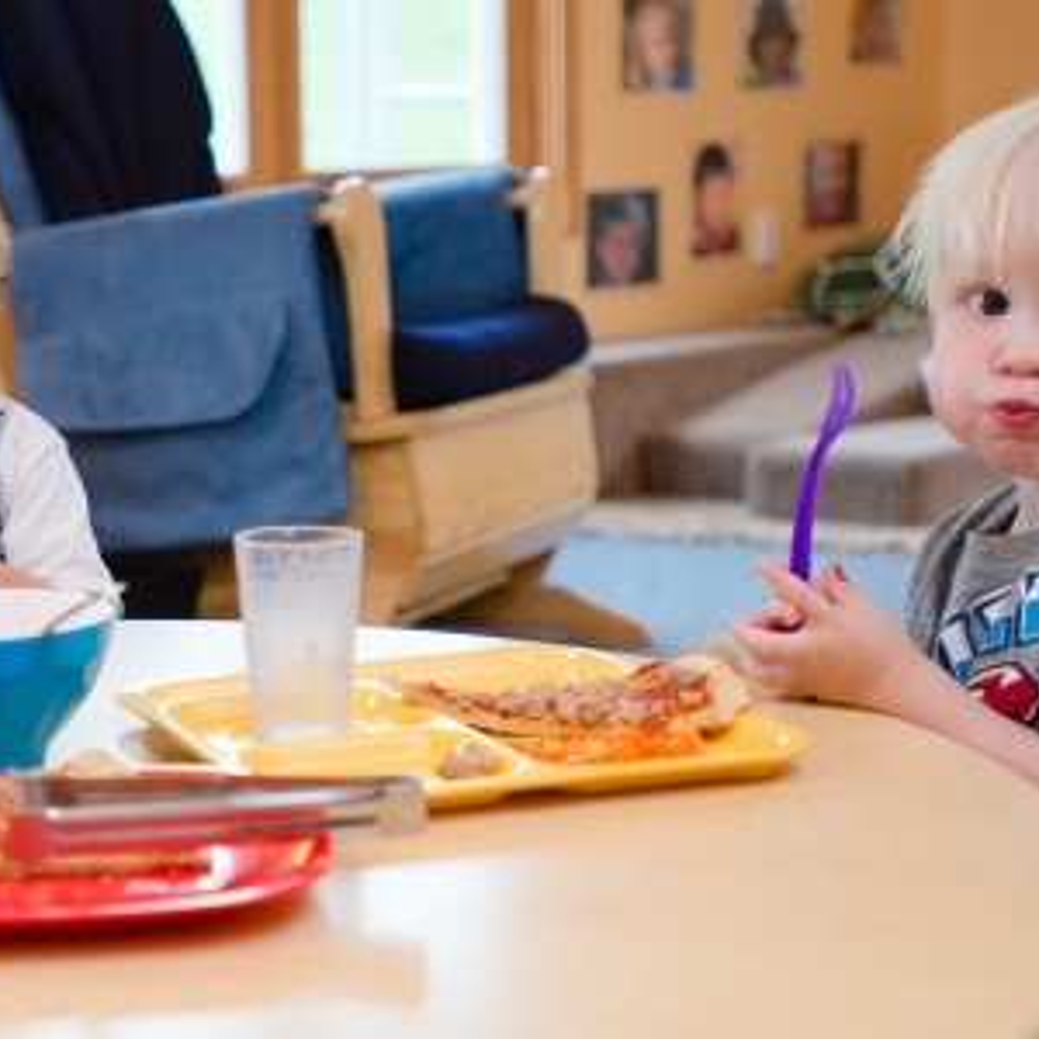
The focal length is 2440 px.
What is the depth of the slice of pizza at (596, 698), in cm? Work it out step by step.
Endpoints: (413, 700), (752, 693)
Actual span ≈ 15.9 cm
Span in pixels = √((752 - 413)² + (700 - 693)²) = 339 px
Distance from the camera = focal length × actual span / span in pixels = 2440 × 15.9 / 339 = 114.4 cm
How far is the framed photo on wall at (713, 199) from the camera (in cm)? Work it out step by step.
Endpoints: (717, 141), (716, 256)
Actual span ≈ 29.5 cm
Span in pixels = √((717 - 716)² + (256 - 141)²) = 115 px
Distance from the camera = focal length × actual span / span in pixels = 2440 × 29.5 / 115 = 625.9 cm
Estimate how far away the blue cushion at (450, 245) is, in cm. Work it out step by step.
Endpoints: (446, 170), (466, 316)
Actual span ≈ 23.5 cm
Span in pixels = √((466 - 446)² + (316 - 170)²) = 147 px
Distance from the camera = focal length × actual span / span in pixels = 2440 × 23.5 / 147 = 390.1 cm
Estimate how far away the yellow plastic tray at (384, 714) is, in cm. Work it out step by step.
Endpoints: (119, 693), (803, 749)
Actual span ≈ 31.8 cm
Span in pixels = √((803 - 119)² + (749 - 693)²) = 686 px
Distance from the camera = focal length × actual span / span in pixels = 2440 × 31.8 / 686 = 113.1 cm
